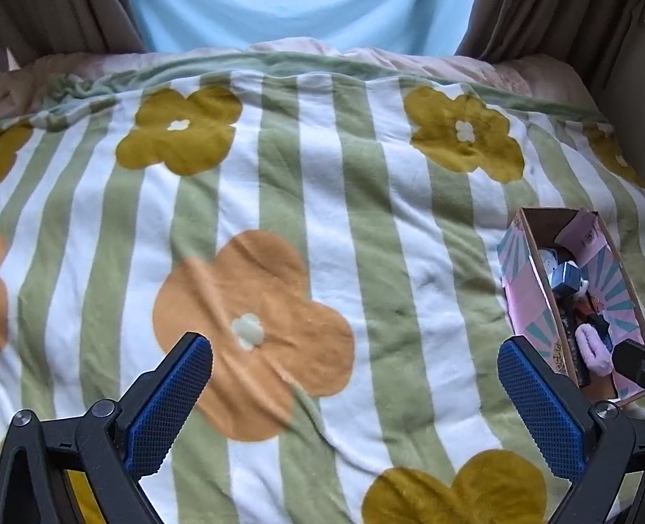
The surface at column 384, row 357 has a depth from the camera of 428 millimeters.
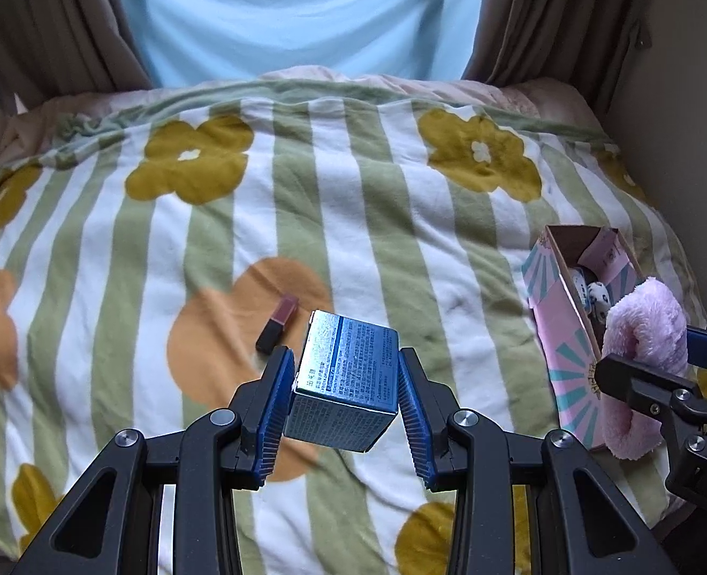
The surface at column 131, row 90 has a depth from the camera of 665 millimeters.
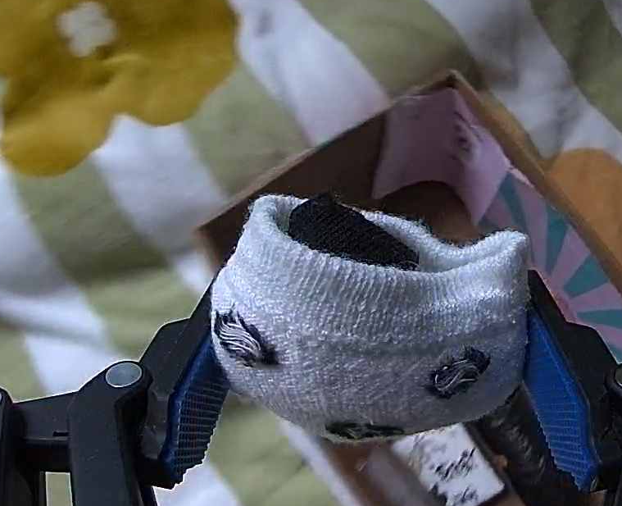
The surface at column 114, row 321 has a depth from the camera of 341 millimeters.
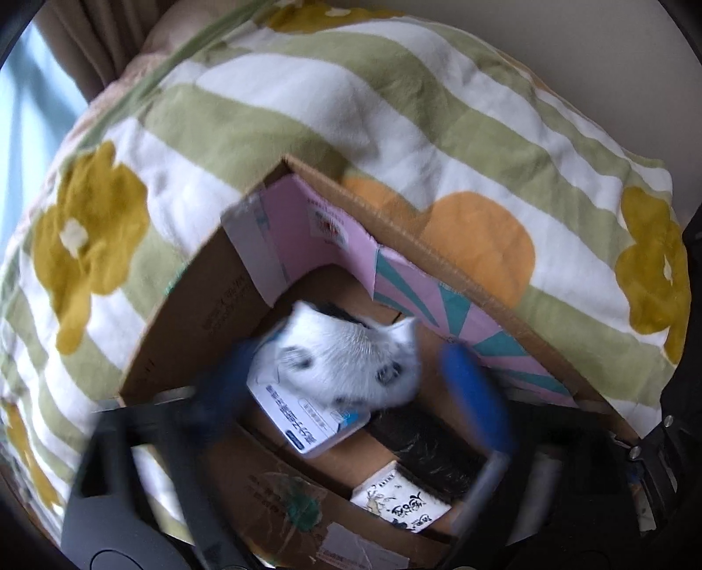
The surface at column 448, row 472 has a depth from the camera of 140 millimeters.
